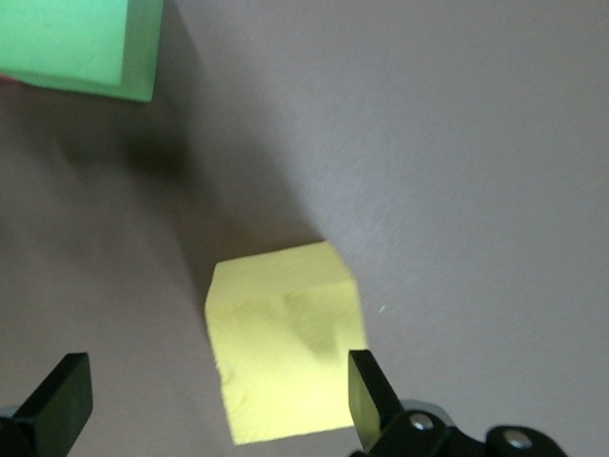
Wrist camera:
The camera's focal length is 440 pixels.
In the comparison of the yellow block at (281, 337) and the green cube at (54, 3), the gripper's nearest is the yellow block.
